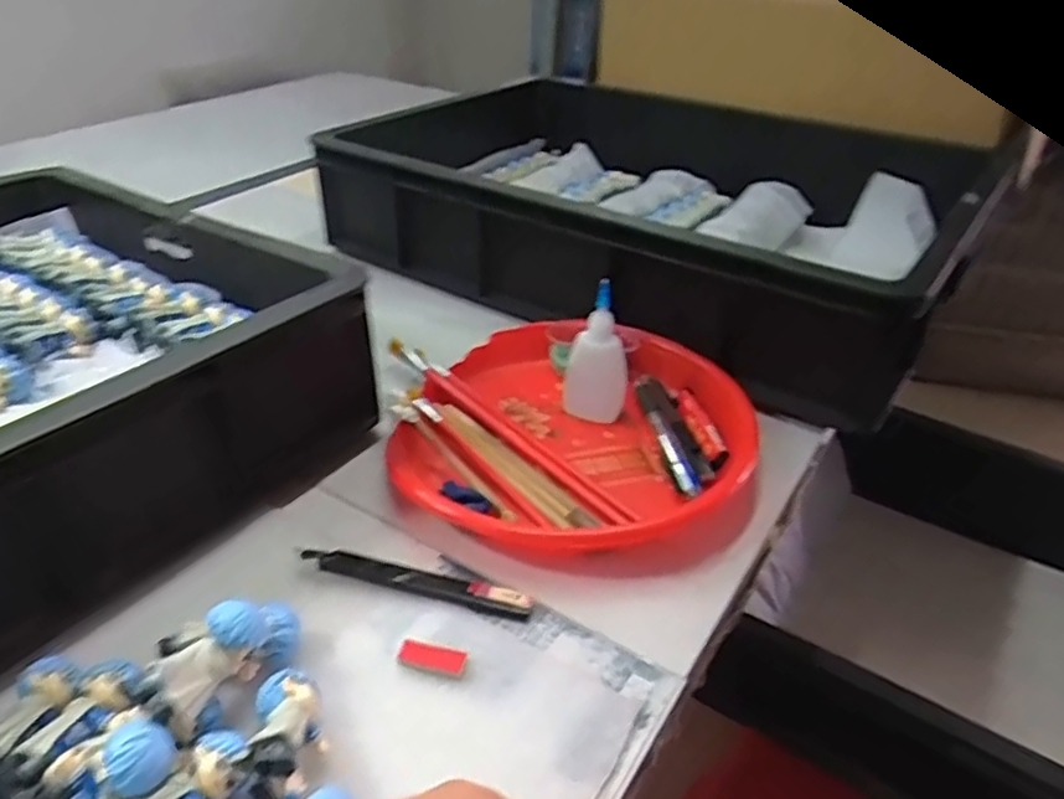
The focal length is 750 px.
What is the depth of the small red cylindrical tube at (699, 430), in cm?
53.7
